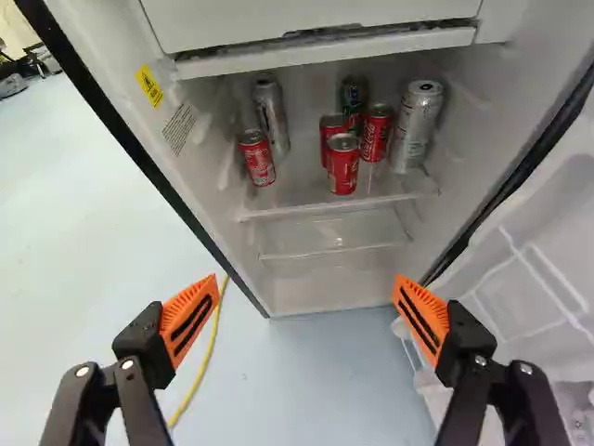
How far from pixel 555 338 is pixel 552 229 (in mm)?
103

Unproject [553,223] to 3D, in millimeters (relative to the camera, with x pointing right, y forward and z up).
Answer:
(233, 203, 8)

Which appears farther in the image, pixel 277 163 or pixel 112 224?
pixel 112 224

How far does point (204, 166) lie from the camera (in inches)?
12.59

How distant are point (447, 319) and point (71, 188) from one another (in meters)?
1.77

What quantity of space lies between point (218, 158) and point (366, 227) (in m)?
0.42

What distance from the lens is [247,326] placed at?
2.212 ft

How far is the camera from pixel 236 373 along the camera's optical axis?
60.2 cm

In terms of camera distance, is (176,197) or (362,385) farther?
(362,385)

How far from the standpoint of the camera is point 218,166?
37.0cm

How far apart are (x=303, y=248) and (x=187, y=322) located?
1.605 feet

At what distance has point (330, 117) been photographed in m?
0.43

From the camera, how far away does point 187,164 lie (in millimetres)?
278

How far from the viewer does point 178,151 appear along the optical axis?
0.26 m

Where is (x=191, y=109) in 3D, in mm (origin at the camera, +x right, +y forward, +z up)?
(-153, 297, 165)

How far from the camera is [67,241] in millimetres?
962

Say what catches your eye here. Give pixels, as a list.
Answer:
- shelf (326, 205)

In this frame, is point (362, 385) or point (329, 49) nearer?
point (329, 49)
